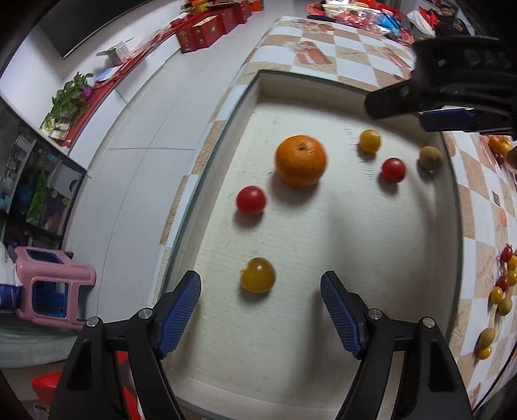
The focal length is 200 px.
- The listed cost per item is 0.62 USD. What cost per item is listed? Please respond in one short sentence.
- The listed cost per item is 0.62 USD.
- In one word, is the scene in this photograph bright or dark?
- Bright
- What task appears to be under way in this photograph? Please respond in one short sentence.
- A gripper appears to be picking up or placing small round fruits in a tray.
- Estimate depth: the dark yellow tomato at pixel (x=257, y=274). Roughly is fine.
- 12 centimeters.
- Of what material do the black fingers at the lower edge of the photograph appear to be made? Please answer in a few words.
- Plastic, with blue tips
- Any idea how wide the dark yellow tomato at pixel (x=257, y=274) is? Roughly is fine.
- 2 centimeters.
